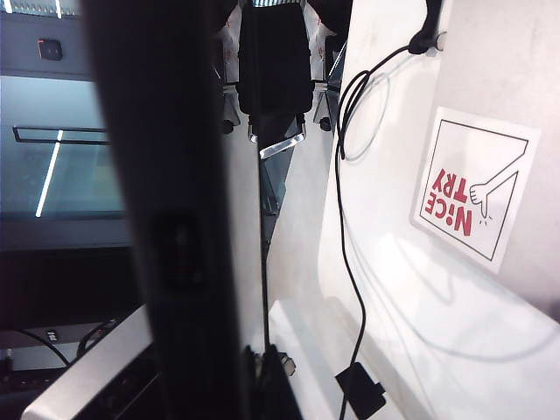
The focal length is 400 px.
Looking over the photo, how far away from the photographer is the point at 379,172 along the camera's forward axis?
1.316ft

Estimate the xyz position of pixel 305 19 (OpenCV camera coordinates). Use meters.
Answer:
(0.091, -0.833, 1.762)

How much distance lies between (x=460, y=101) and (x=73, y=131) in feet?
10.890

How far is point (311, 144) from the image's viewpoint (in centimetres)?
203.3

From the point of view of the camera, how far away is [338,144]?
488mm

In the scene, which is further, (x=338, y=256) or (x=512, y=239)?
(x=338, y=256)

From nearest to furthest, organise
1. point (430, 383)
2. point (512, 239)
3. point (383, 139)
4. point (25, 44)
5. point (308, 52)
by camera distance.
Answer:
1. point (512, 239)
2. point (430, 383)
3. point (383, 139)
4. point (308, 52)
5. point (25, 44)

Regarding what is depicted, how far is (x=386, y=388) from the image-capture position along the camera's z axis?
401 millimetres

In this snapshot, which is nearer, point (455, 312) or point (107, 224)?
point (455, 312)

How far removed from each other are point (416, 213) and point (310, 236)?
1.758m

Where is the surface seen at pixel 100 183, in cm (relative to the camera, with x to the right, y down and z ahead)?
(-158.6, -21.8, 342.8)

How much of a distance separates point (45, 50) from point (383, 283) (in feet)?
5.848

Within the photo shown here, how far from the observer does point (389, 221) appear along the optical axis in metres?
0.382

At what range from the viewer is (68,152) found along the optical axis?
323.8 centimetres

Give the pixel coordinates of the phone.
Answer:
[167, 211]

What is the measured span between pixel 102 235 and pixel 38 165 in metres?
0.751

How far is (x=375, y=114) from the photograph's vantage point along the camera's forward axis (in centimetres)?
40.7

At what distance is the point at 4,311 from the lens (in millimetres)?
2574
